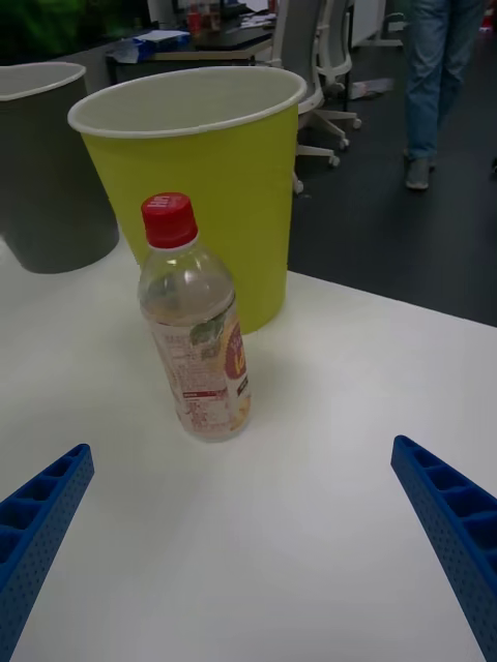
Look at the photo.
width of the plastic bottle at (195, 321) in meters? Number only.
0.062

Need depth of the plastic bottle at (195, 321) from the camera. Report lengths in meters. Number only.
0.264

